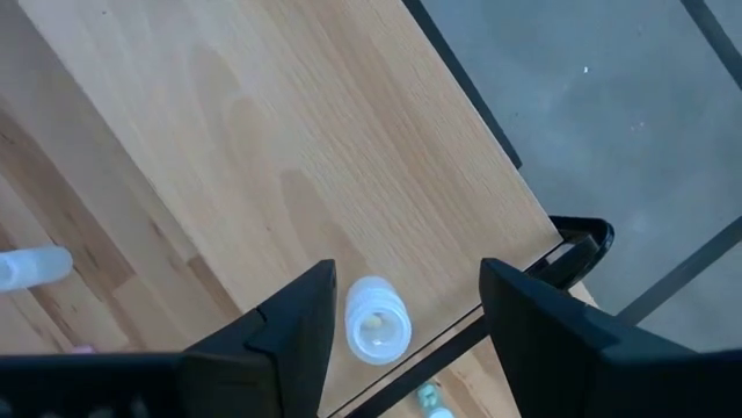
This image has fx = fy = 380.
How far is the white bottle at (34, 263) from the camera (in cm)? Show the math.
Actual span: about 3.1 cm
Edges: (32, 248), (37, 284)
Span in the image = sqrt((37 - 32)^2 + (284 - 248)^2) = 36 px
Distance from the camera = focal length * actual span / span in the image = 380 * 3.1 / 36 = 32.7 cm
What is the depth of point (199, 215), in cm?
23.0
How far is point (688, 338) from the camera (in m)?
1.300
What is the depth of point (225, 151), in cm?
23.2
